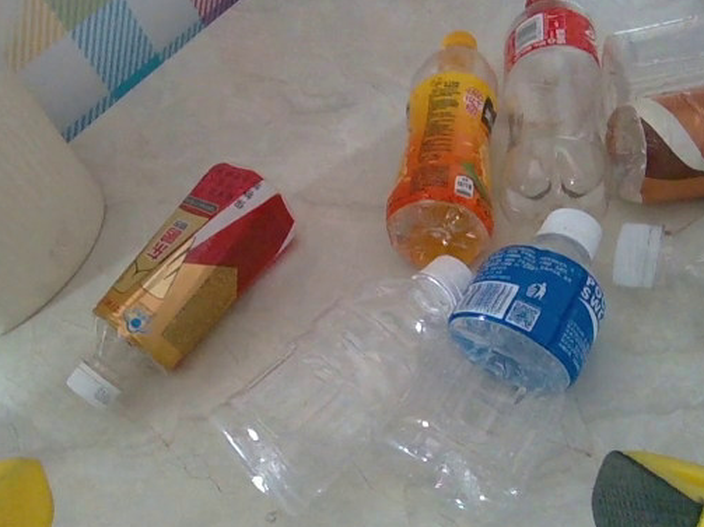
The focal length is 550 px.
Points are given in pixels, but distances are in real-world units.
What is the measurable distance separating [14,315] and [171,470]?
21.6cm

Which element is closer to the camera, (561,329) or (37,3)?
(561,329)

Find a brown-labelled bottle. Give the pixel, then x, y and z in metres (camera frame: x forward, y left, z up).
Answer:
(692, 136), at (0.293, -0.173, 0.065)

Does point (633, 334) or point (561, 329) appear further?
point (633, 334)

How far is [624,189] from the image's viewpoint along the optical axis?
1.062ft

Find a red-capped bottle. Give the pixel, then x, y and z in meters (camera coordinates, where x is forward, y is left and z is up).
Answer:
(552, 94), at (0.353, -0.124, 0.105)

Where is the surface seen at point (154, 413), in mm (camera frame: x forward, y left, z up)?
(348, 129, -98)

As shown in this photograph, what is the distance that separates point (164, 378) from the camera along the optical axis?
0.364 meters

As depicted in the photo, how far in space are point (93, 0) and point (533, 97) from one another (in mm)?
575

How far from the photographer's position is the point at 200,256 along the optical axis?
343 mm

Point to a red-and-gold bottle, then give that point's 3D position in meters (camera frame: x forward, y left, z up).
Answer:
(195, 283), at (0.340, 0.099, -0.012)

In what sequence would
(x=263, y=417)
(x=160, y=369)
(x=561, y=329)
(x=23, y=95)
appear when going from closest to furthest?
(x=561, y=329) < (x=263, y=417) < (x=160, y=369) < (x=23, y=95)

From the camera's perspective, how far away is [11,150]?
1.304 ft

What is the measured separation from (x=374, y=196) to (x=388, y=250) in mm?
57

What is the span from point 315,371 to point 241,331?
0.097 meters

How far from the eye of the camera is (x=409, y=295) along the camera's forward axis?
0.299 metres

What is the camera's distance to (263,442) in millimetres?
290

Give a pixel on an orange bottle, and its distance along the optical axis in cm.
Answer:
(440,164), 32.7 cm

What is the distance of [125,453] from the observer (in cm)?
33.4

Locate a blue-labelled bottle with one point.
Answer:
(531,311)

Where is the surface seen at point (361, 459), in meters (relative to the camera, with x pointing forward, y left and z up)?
(0.292, -0.005, -0.105)

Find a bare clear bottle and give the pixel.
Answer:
[335,387]

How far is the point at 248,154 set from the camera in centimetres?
50.3
